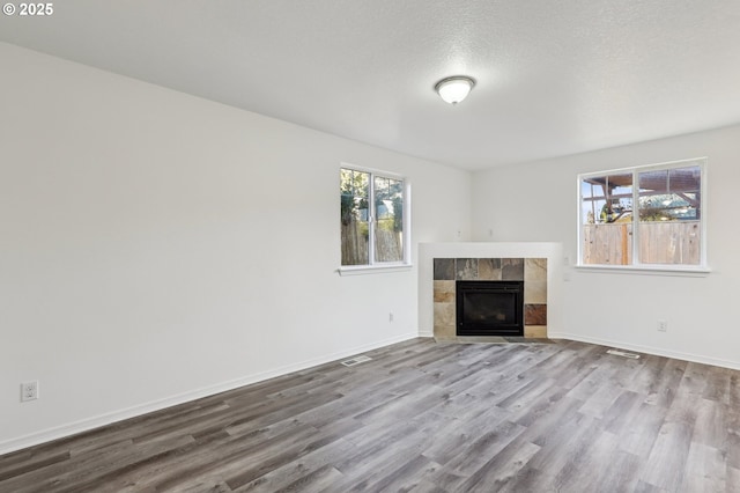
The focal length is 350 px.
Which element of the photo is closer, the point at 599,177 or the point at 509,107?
the point at 509,107

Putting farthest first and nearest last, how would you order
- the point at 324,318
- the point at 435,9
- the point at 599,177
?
the point at 599,177, the point at 324,318, the point at 435,9

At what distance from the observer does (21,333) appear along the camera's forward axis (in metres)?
2.27

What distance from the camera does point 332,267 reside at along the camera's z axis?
13.1 feet

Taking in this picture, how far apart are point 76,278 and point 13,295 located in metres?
0.33

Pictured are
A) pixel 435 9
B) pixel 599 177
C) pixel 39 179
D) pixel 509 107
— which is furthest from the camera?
pixel 599 177

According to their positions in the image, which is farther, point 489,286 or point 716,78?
point 489,286

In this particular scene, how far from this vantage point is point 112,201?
2.60m

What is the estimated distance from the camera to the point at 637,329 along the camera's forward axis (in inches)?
170

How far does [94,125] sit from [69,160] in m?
0.31

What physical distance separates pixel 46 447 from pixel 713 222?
6289mm

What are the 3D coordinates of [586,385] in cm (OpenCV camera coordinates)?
(204, 131, 327)

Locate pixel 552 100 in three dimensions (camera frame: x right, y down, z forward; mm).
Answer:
(1585, -1273, 3031)

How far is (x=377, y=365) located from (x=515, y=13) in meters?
3.30

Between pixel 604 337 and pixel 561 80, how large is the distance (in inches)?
139

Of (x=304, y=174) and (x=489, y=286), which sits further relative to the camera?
(x=489, y=286)

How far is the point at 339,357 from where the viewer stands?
4.05 metres

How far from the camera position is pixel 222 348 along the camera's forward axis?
124 inches

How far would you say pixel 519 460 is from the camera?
2145 mm

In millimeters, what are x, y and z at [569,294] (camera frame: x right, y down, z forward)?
(2809, 676, 4906)

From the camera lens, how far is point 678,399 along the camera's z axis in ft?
9.75

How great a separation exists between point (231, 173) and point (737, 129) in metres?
5.20

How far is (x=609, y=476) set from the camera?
6.52 ft
